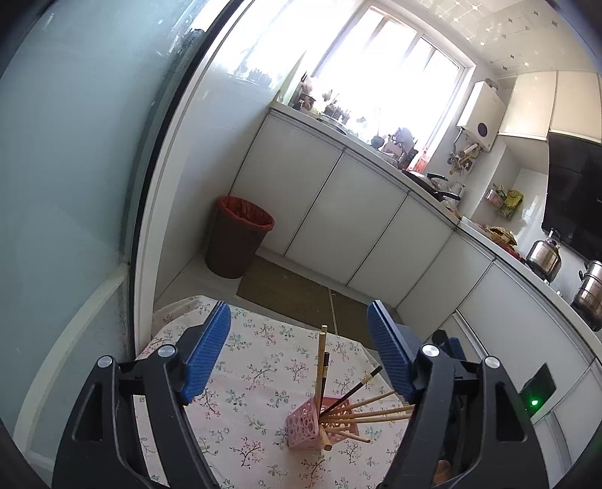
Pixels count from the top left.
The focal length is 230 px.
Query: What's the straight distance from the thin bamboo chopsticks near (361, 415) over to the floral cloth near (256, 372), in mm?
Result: It's about 217mm.
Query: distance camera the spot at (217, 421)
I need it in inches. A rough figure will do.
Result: It's 11in away.
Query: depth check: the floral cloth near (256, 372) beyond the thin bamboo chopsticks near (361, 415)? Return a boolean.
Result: true
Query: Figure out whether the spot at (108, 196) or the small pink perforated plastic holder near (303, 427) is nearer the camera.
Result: the spot at (108, 196)
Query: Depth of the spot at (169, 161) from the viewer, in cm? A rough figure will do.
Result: That's 20cm.
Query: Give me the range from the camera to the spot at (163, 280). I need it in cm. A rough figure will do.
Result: The spot at (163, 280) sits about 69cm away.
